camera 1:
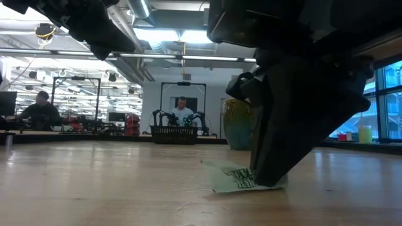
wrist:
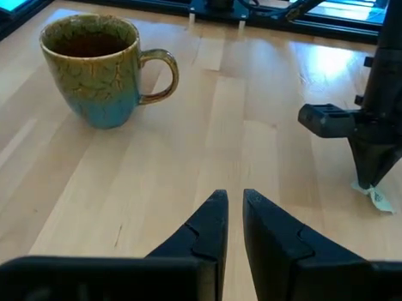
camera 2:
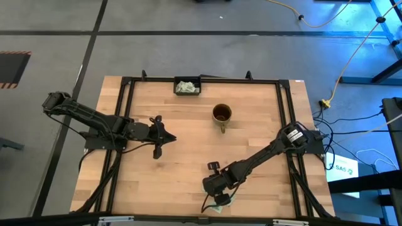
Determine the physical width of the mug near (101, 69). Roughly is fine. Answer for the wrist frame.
0.10 meters.

